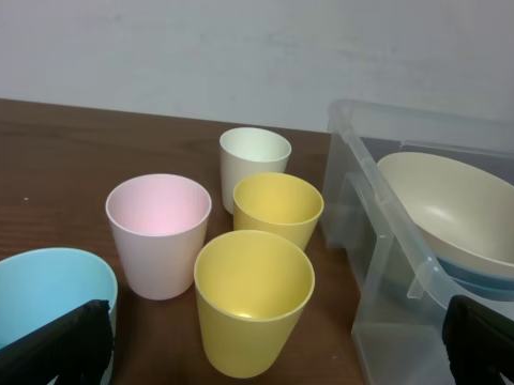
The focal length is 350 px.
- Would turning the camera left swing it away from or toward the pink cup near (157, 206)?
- toward
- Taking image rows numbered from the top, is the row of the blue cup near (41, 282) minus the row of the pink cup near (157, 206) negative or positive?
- positive
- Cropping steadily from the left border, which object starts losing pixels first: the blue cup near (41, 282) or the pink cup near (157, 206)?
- the blue cup
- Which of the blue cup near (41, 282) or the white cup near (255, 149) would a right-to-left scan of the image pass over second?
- the blue cup
